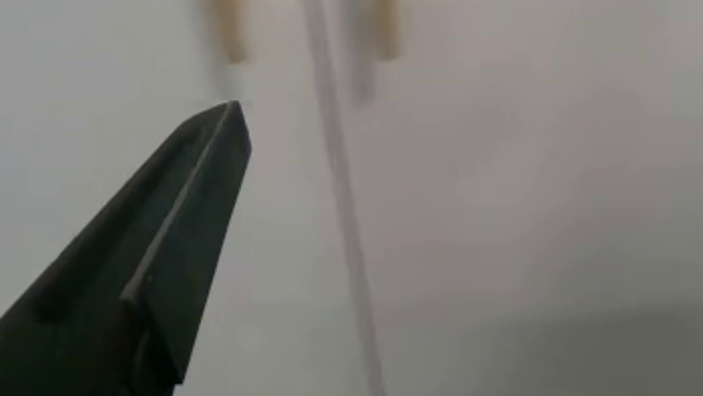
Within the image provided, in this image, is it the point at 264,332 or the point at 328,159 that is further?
the point at 264,332

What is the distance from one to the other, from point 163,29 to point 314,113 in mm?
93

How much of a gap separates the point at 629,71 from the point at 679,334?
0.276 meters

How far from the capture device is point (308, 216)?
447 millimetres

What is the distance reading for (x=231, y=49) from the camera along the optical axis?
0.360m

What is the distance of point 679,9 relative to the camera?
0.316 meters

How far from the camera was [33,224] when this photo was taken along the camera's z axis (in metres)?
0.472

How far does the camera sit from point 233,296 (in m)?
0.515

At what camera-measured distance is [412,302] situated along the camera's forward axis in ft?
1.658

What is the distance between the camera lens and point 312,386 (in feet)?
1.969

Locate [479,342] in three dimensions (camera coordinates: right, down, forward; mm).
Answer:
(108, 120, 539)

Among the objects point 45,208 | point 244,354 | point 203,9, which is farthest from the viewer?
point 244,354

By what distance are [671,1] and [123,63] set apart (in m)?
0.299

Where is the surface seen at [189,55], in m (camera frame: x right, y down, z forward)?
(-0.087, -0.078, 0.366)

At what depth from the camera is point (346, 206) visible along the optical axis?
0.438 m

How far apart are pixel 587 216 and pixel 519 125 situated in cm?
9.5

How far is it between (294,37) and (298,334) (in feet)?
0.902

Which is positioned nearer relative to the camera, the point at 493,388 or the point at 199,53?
the point at 199,53

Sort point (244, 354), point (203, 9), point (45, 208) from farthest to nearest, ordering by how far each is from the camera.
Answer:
1. point (244, 354)
2. point (45, 208)
3. point (203, 9)

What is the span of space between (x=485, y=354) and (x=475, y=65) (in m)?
0.289

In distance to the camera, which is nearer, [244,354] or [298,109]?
[298,109]

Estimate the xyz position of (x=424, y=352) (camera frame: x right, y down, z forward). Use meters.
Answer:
(0.064, 0.130, 0.553)

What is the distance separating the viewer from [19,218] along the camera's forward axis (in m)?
0.469
